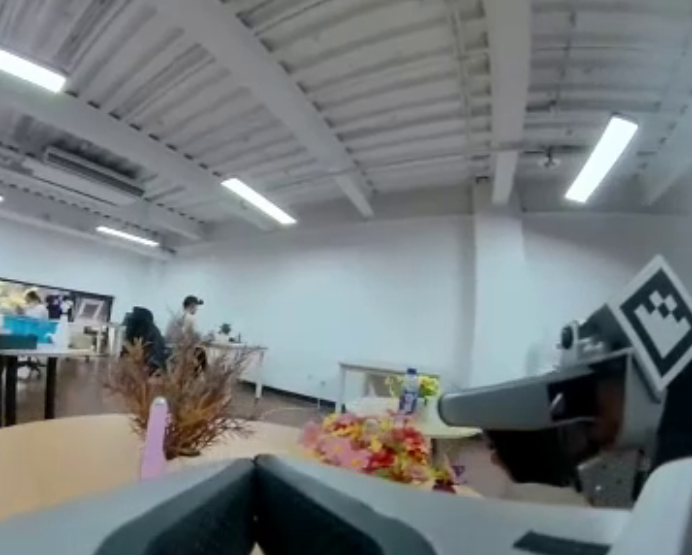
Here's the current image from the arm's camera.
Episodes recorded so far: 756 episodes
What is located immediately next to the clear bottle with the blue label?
Yellow flowers.

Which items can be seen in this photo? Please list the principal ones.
Flowers, a brown plant, a plastic bottle, tables, ceiling lights, a patterned marker and a person in a cap.

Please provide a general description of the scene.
The photo shows a spacious indoor room with white walls, a beamed ceiling and bright strip lights, seen from behind dark gripper jaws. Artificial-looking plants and colourful flowers stand in the foreground, with a black and white patterned marker on equipment to the right. Desks and a person wearing a dark cap are visible in the background.

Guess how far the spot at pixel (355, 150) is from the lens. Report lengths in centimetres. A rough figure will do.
359 cm.

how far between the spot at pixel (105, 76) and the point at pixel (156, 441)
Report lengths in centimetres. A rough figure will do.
329 cm.

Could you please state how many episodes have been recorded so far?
A total of 756 episodes have been recorded so far.

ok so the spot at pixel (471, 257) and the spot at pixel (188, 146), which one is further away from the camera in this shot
The spot at pixel (471, 257).

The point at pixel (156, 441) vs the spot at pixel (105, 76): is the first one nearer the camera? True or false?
True.

